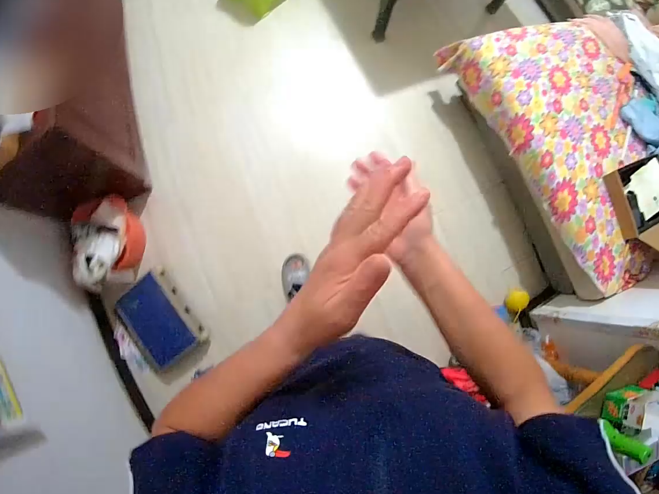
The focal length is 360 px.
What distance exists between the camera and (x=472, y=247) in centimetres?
146.3

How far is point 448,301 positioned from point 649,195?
51.01 inches

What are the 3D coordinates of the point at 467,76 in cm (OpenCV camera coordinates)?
(52.8, -66.6, 119.6)

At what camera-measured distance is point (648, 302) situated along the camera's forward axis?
2.445 feet

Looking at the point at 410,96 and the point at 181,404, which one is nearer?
the point at 181,404

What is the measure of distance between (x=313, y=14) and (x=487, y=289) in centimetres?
154.6

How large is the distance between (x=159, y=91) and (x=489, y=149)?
153.2 centimetres

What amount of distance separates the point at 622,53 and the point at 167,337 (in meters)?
2.472

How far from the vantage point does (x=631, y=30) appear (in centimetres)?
108.0

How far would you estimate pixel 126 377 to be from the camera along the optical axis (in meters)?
1.330

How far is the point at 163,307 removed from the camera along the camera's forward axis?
51.19 inches

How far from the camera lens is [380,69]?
147.9 cm

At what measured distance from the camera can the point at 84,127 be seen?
1.174 metres

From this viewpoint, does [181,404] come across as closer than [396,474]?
No

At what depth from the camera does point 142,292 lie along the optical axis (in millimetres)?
1323

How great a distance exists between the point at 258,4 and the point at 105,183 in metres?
1.051

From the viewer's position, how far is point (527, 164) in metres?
1.102

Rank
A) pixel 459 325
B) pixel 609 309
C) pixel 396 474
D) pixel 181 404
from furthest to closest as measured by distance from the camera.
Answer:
pixel 609 309
pixel 459 325
pixel 181 404
pixel 396 474

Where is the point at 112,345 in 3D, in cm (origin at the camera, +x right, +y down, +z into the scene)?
(-96.4, 44.8, 131.9)

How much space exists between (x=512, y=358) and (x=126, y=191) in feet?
4.361

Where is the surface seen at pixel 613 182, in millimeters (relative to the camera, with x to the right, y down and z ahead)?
(1029, -217, 974)

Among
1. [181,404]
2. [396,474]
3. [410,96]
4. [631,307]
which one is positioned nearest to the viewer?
[396,474]

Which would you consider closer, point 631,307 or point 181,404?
point 181,404
